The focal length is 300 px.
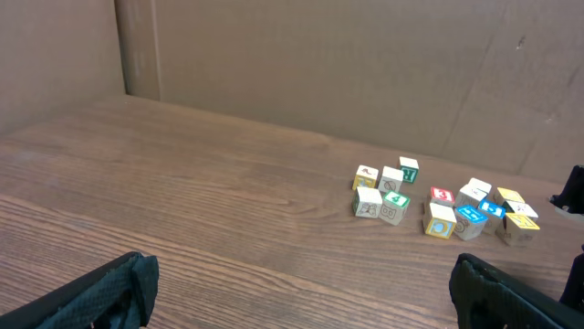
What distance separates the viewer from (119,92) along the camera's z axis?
742 millimetres

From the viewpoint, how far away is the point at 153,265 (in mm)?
97

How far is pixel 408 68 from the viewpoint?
54.9cm

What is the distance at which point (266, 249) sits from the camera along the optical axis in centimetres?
33.0

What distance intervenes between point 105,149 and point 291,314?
1.307ft

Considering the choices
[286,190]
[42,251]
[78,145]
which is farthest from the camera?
[78,145]

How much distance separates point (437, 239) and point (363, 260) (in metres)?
0.117

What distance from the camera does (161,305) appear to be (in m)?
0.257

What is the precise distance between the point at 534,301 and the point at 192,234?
322mm

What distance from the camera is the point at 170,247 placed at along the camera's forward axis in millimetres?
315

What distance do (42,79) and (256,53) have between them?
0.405 m

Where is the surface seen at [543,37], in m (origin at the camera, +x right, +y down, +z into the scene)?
(0.405, -0.207, 0.475)

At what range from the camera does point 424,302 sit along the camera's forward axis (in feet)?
0.964

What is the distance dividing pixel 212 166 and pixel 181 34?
0.374 metres

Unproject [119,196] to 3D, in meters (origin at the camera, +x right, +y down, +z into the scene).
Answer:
(-0.222, 0.040, 0.376)

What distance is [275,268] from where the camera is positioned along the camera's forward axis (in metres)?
0.307

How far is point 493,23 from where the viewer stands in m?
0.483

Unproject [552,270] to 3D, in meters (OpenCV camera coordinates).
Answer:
(0.312, 0.127, 0.353)

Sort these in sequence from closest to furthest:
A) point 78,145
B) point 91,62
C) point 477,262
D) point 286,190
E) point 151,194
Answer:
point 477,262, point 151,194, point 286,190, point 78,145, point 91,62

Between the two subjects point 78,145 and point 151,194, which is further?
point 78,145

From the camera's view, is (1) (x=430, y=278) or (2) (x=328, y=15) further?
(2) (x=328, y=15)

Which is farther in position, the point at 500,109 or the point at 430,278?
the point at 500,109

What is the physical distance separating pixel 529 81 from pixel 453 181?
0.703 ft
